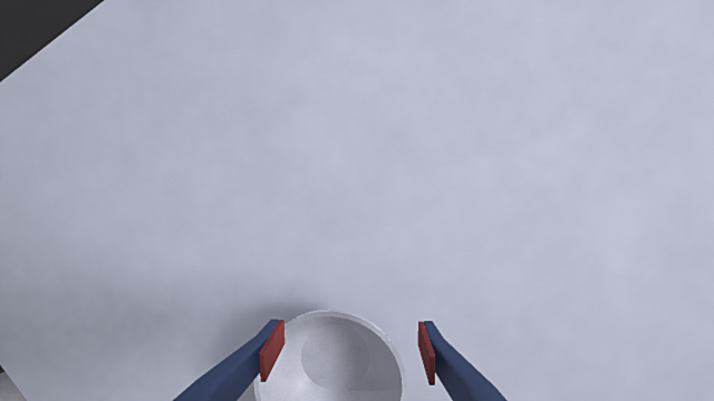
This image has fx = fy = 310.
distance camera the bowl at pixel x=335, y=361
In cm, please. Reply in plain English. -> The bowl at pixel x=335, y=361 is at a depth of 21.8 centimeters.
Tell me the distance from the viewpoint to the surface at x=579, y=155. In cm, please. Reply in plain English. -> In this image, the depth of the surface at x=579, y=155 is roughly 20.5 centimeters.
How far away from the viewer does the surface at x=129, y=355 sit? In cm, please. Reply in plain English. -> The estimated depth of the surface at x=129, y=355 from the camera is 22.8 centimeters.
How far is the surface at x=656, y=330 from where the picture was taken? In cm, please. Reply in plain English. -> The camera is separated from the surface at x=656, y=330 by 21.2 centimeters.
How much distance separates the camera from the surface at x=706, y=147? In cm, please. Reply in plain English. -> The camera's distance to the surface at x=706, y=147 comes out to 20.2 centimeters.
Is the surface at x=230, y=10 less than 10 centimeters away from where the picture was taken? Reply YES or NO. -> NO
The bowl at pixel x=335, y=361 from the surface at x=579, y=155, distance? In cm, please. Reply in plain English. -> Measured in 3D, the distance from the bowl at pixel x=335, y=361 to the surface at x=579, y=155 is 21.7 centimeters.
